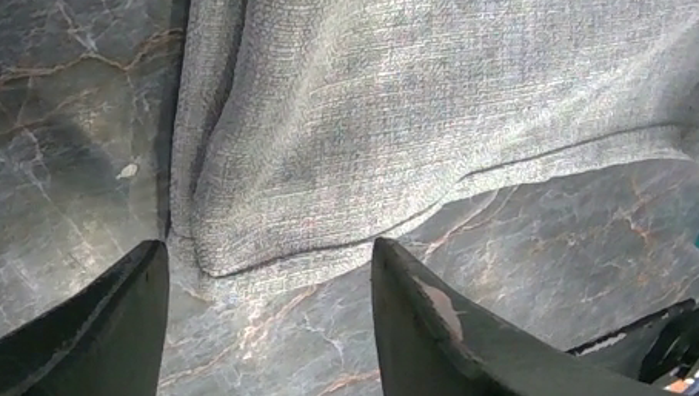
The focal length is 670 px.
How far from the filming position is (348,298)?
0.744 feet

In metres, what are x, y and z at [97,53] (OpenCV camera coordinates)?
(-0.050, -0.029, 0.125)

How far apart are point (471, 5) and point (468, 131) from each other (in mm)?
36

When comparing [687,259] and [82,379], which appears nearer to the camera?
[82,379]

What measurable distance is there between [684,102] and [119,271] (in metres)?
0.24

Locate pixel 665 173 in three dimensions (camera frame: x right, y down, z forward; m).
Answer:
(0.141, -0.012, 0.316)

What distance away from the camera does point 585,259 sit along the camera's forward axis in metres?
0.32

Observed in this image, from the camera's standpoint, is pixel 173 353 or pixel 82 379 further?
pixel 173 353

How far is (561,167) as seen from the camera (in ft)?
0.82

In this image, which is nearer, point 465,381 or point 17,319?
point 465,381

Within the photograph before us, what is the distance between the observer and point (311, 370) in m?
0.24

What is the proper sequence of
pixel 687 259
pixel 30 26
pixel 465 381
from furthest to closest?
1. pixel 687 259
2. pixel 30 26
3. pixel 465 381

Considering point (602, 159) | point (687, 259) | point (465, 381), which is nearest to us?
point (465, 381)

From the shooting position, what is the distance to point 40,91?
12.3cm

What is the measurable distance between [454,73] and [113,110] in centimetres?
9.0

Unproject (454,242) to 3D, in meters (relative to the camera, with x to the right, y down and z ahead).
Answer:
(0.037, 0.016, 0.245)

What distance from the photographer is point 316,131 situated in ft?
0.53

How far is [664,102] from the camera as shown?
0.27 meters

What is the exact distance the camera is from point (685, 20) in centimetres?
22.3

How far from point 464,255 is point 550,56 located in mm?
88

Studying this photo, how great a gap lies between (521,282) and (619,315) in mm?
129

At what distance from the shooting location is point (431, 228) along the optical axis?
0.757ft

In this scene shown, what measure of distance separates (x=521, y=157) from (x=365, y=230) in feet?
0.23
